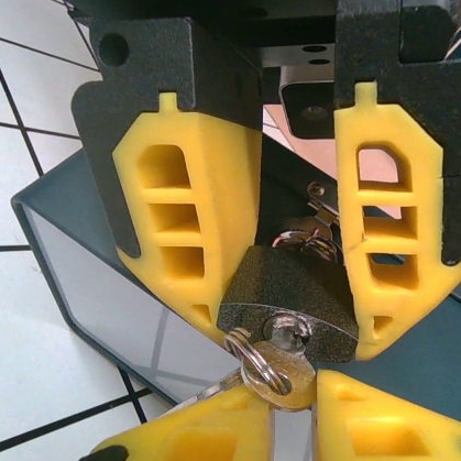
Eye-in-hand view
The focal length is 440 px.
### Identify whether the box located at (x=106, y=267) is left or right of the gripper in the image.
Compared with the jaws, the box located at (x=106, y=267) is off to the left.

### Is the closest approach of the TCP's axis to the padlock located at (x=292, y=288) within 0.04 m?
yes

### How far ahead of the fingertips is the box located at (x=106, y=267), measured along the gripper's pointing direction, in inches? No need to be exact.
The along-axis distance from the fingertips to the box located at (x=106, y=267) works out to 2 in.

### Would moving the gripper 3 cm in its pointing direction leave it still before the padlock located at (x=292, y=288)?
no

